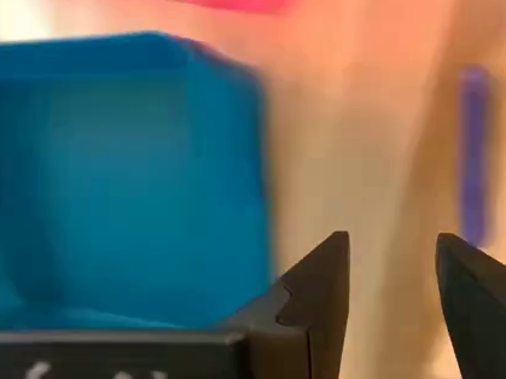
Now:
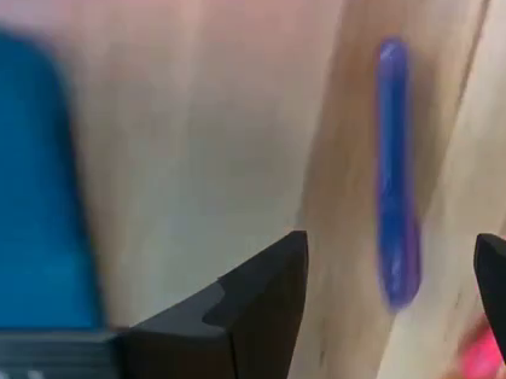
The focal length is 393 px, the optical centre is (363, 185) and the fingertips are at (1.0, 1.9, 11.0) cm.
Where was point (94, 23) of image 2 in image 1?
[289, 58]
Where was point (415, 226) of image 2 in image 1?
[488, 196]
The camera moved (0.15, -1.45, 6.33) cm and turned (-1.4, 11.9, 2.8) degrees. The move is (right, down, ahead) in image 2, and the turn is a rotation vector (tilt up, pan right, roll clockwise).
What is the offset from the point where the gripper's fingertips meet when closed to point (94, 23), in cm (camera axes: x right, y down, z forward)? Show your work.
Match in image 1: (289, 58)
Lens distortion: small
With the camera's turn undone = (289, 58) rotated by (1.4, -11.9, -2.8) degrees = (192, 45)
Parallax in x = 192 - 94 = 98 px
Pixels from centre = 192 - 363 = -171 px
Depth = (focal length · move right - pixels from centre · move ahead) / parallax = (393 · 0.15 - (-171) · 6.33) / 98 = (58.95 - (-1082.43)) / 98 = 1141.38 / 98 = 11.6 cm
Right of the camera ≈ -8.1 cm
Down from the camera ≈ -4.9 cm
From the fingertips = (right, down, depth) - fingertips = (-8.1, -4.9, 11.6) - (1.0, 1.9, 11.0) = (-9.1, -6.8, 0.6) cm
Between the fingers? no
